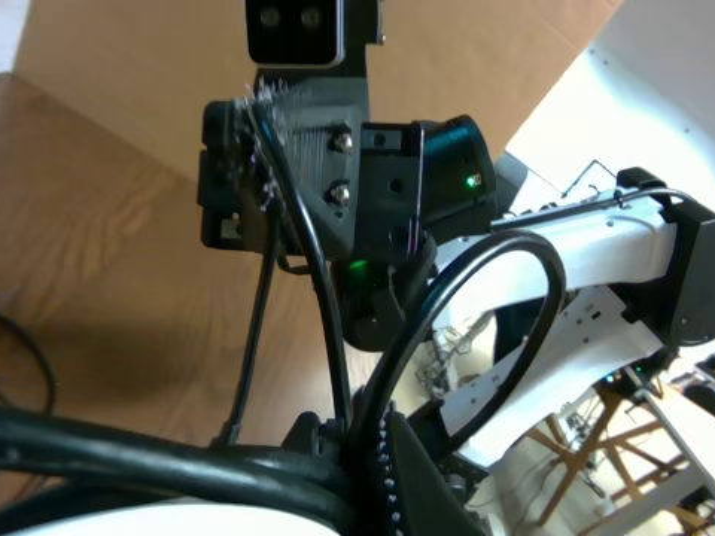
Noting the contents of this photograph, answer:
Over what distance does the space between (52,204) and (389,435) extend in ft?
2.324

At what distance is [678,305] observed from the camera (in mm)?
335

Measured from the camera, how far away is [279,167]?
0.142 meters

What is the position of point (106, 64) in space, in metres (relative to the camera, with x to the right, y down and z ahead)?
(-0.436, -0.353, 0.831)

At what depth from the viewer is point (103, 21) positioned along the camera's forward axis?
799 mm

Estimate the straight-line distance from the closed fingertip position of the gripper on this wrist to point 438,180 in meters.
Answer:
0.209

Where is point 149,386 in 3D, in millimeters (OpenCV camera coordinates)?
(-221, 126, 511)

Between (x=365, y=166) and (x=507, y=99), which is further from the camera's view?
(x=507, y=99)

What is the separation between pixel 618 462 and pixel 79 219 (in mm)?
2839

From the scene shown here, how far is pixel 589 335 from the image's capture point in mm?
395

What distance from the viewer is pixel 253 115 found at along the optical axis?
0.138m

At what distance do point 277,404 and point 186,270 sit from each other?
248 millimetres

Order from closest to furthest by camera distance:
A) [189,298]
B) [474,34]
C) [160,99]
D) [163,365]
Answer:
1. [163,365]
2. [189,298]
3. [474,34]
4. [160,99]

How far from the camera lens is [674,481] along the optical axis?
5.049 ft

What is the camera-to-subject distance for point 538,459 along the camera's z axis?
2.420 m

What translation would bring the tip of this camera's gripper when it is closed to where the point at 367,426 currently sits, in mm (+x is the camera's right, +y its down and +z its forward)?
(4, -5, -8)

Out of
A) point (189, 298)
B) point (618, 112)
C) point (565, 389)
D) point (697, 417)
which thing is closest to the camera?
point (565, 389)

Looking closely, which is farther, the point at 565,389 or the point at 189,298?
the point at 189,298

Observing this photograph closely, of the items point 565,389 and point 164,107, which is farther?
point 164,107

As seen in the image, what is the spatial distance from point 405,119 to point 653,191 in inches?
22.43

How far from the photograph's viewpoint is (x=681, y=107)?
341.9cm

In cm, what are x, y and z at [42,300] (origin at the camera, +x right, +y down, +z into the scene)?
(-33.9, 3.5, 51.4)

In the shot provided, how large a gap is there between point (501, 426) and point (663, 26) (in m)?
3.808

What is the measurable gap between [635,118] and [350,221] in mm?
3975

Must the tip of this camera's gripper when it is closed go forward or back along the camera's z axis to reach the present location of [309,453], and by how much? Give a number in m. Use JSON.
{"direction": "back", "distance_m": 0.020}

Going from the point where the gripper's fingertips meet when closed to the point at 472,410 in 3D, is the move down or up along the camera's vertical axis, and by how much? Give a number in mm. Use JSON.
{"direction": "down", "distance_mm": 98}

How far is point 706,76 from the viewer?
332.6 centimetres
